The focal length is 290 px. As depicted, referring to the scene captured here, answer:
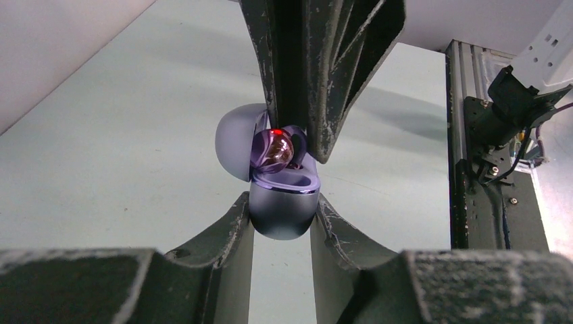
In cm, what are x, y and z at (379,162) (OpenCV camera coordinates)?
(15.3, 0.0, 48.9)

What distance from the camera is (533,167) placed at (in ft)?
1.663

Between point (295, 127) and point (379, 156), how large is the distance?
16.00 inches

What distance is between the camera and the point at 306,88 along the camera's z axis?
10.9 cm

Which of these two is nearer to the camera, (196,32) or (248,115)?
(248,115)

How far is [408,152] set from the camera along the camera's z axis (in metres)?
0.506

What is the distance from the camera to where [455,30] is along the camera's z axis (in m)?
0.700

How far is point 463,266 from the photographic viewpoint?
3.3 cm

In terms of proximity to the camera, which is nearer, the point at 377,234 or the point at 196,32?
the point at 377,234

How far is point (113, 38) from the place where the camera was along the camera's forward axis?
609mm

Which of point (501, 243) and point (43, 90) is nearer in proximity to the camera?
point (501, 243)

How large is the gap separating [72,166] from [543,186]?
0.759 m

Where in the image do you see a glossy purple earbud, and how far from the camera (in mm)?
[273, 148], 106 mm

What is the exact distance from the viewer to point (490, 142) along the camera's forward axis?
0.505 m

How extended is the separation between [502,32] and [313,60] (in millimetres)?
798

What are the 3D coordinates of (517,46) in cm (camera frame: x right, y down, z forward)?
(54.7, -27.8, 68.8)

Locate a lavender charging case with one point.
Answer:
(282,209)

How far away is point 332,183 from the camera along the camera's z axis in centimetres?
45.6

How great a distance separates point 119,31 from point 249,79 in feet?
1.042
